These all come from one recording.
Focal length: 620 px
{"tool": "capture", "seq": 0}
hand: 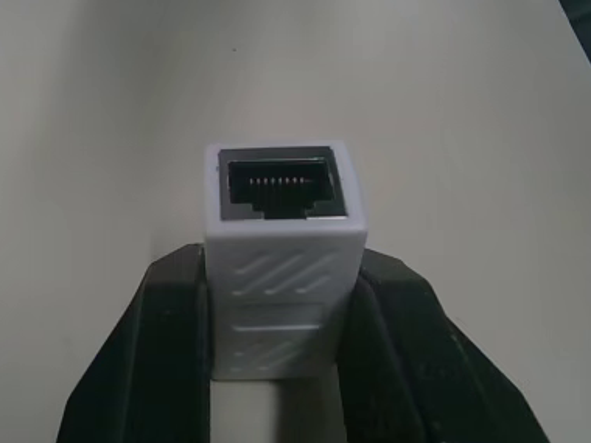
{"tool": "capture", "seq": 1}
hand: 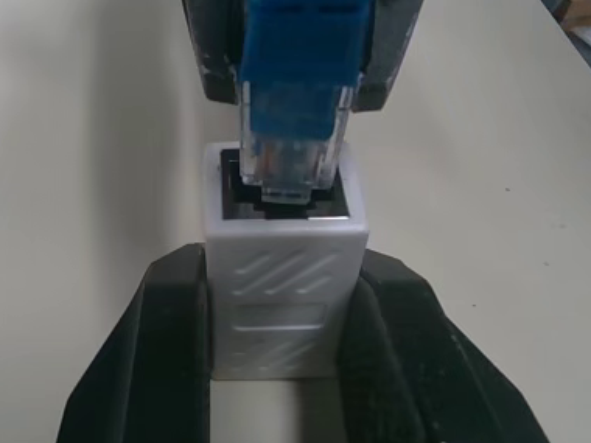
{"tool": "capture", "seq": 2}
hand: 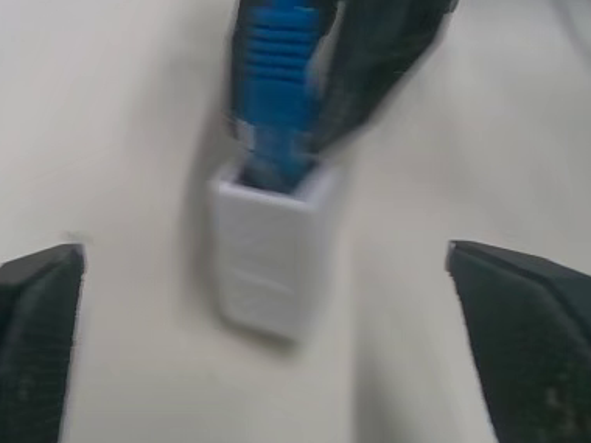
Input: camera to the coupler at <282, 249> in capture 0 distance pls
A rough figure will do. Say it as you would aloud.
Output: Three inches.
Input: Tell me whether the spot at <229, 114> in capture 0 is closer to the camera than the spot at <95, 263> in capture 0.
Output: No.
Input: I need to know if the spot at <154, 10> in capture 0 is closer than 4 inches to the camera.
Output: No.
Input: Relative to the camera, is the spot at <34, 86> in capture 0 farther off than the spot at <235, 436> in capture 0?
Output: Yes.
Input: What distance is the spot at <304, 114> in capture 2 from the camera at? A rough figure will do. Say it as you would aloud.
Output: Four inches.
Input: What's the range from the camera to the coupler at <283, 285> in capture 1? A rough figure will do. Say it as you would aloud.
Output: Three inches.
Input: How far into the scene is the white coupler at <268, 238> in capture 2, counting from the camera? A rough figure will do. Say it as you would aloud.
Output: Five inches.
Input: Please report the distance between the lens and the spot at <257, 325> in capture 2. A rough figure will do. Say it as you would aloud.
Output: Five inches.
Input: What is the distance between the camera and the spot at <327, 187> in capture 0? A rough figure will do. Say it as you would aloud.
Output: Three inches.
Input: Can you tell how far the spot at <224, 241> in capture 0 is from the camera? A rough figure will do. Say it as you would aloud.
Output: Three inches.
